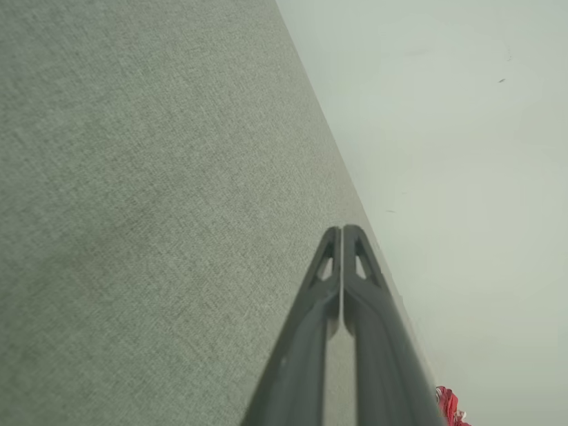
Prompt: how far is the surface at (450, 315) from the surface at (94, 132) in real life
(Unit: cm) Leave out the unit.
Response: 79.2

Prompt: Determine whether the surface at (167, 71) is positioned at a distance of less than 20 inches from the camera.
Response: yes

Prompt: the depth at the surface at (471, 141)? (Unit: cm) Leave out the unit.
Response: 55.6

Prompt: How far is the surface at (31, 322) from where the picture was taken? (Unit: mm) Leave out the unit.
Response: 137

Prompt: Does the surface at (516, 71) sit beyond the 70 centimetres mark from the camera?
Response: no

